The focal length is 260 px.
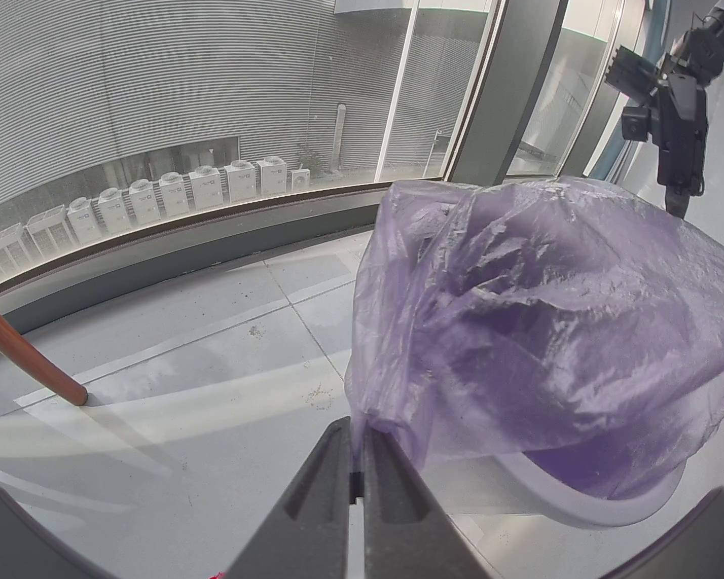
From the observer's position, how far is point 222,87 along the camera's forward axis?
11.85 inches

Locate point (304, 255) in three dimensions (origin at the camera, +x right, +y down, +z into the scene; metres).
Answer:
(-0.105, -0.062, 0.479)

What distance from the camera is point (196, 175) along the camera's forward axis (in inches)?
14.37

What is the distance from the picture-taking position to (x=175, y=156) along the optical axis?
1.061 feet

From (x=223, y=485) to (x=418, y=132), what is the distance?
76.6cm

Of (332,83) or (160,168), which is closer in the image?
(160,168)

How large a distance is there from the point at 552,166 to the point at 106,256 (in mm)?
2120

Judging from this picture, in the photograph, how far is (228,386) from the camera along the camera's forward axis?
28.5 centimetres

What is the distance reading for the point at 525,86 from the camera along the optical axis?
49.3 centimetres

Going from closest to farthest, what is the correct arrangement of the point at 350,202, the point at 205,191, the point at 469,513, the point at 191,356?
the point at 469,513 < the point at 191,356 < the point at 205,191 < the point at 350,202

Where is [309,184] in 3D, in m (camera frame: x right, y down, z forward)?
(-0.108, -0.219, 0.520)

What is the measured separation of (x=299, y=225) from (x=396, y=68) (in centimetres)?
38.9

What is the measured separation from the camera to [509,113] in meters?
0.554

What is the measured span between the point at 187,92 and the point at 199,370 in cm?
38.9

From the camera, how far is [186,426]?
9.40 inches

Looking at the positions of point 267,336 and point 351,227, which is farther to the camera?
point 351,227

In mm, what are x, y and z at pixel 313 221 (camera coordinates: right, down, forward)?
(-93, -129, 491)

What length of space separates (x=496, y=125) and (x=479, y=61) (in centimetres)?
18.4

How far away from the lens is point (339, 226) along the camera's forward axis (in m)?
0.542

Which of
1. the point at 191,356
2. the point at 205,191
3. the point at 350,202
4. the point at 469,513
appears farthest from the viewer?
the point at 350,202

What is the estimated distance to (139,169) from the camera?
297mm

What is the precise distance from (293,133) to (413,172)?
1.249 feet

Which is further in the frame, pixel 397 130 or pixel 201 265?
pixel 397 130
